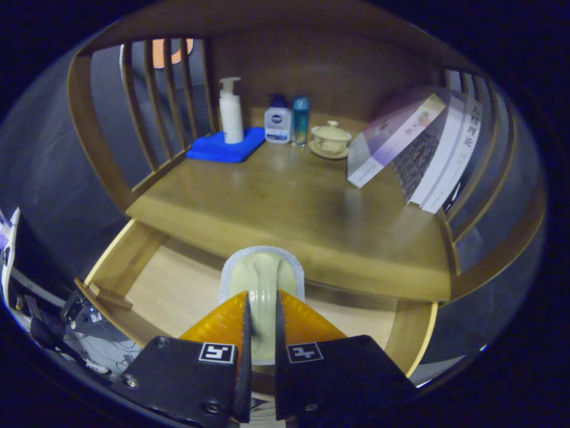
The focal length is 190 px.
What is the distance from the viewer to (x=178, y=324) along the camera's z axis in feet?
0.77

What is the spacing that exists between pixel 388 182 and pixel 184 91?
46.7 centimetres

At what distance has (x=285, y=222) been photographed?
246mm

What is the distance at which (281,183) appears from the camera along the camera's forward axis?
30.7cm

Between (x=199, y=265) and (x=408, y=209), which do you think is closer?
(x=408, y=209)

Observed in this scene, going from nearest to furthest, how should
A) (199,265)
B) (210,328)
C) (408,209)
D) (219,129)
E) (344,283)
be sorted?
(210,328) → (344,283) → (408,209) → (199,265) → (219,129)

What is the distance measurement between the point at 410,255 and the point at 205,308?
32.9 cm

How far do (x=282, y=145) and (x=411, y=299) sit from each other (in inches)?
16.38

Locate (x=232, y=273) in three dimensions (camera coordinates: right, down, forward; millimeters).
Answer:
(-42, 56, 144)

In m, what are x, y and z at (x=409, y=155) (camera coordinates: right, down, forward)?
(0.241, -0.127, 0.290)

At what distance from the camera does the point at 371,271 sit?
19.7 centimetres

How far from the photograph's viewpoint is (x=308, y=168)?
0.34 metres

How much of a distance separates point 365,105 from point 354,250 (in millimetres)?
330

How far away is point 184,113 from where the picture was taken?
0.33 metres

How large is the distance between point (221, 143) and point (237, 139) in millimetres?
36

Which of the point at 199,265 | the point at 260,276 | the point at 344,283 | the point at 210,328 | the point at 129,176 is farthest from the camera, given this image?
the point at 129,176

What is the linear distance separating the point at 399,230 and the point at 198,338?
10.81 inches

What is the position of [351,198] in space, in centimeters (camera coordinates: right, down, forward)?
(10.4, -2.8, 28.7)

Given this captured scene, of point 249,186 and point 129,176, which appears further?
point 129,176

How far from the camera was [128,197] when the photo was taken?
0.24m

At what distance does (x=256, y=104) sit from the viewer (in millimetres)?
378

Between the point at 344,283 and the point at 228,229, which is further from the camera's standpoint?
the point at 228,229

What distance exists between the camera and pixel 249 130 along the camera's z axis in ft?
1.39
